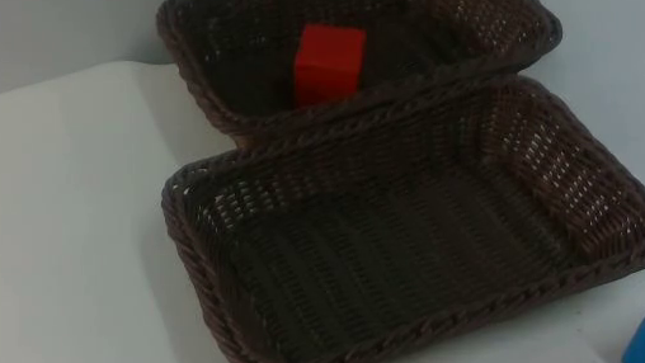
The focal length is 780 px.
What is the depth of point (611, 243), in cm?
51.6
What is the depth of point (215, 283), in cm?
46.8
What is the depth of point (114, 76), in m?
0.704
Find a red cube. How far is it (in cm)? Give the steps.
Position in the image: (332, 51)
Opposite edges: (294, 63), (359, 70)
Apparent size = sqrt((359 - 294)^2 + (70 - 63)^2) = 65 px
Real size ≈ 4.9 cm
Depth = focal length * real size / apparent size = 780 * 4.9 / 65 = 58.8 cm
